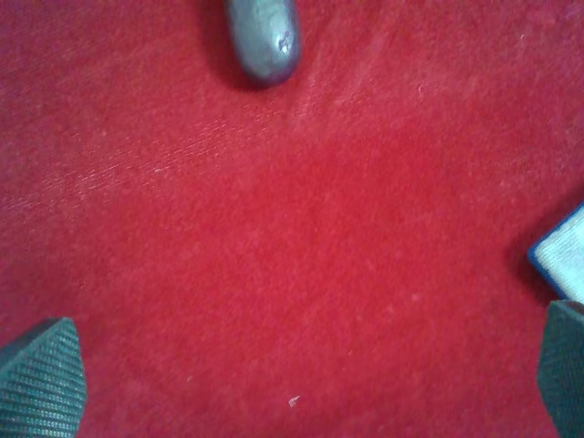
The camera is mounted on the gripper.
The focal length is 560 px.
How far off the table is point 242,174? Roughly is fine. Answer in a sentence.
It's 0cm up.
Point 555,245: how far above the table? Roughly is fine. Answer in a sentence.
Its height is 2cm.
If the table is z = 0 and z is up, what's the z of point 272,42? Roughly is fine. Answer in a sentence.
Its height is 4cm.
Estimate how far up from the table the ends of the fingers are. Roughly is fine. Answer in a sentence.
The tips are 23cm up.
